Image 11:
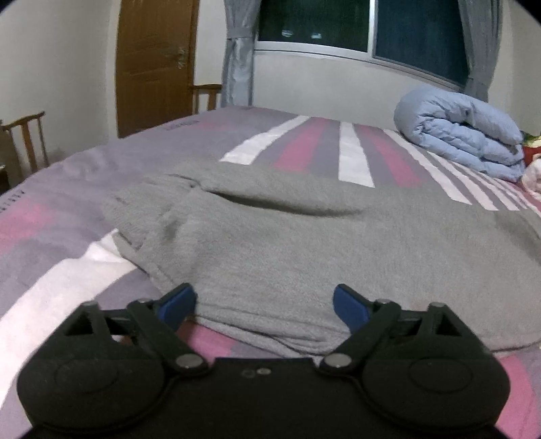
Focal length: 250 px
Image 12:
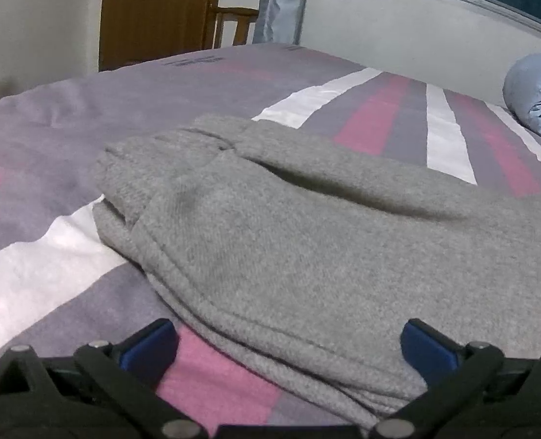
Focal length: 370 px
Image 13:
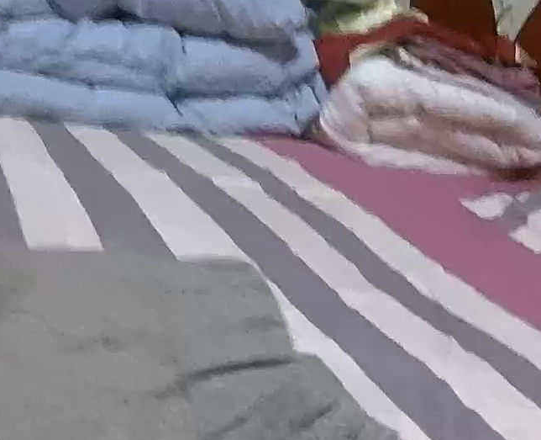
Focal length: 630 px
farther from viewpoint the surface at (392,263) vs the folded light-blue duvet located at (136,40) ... The folded light-blue duvet located at (136,40).
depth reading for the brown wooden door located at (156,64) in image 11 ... 150.2 centimetres.
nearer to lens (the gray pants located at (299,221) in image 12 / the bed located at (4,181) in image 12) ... The gray pants.
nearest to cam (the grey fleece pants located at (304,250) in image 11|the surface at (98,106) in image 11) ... The grey fleece pants located at (304,250) in image 11.
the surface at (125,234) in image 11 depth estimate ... 17.2 centimetres.
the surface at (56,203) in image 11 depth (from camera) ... 23.7 centimetres.
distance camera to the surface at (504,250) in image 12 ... 19.5 centimetres.
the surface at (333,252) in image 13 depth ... 52.1 centimetres.
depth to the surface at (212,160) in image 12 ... 19.8 centimetres.
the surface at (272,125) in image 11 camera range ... 71.8 centimetres.
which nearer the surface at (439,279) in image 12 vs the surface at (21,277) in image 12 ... The surface at (21,277) in image 12.
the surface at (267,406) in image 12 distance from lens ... 11.0 centimetres.
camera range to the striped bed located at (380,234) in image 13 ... 61.5 centimetres.
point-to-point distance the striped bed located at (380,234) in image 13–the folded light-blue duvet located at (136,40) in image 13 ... 43.2 centimetres.
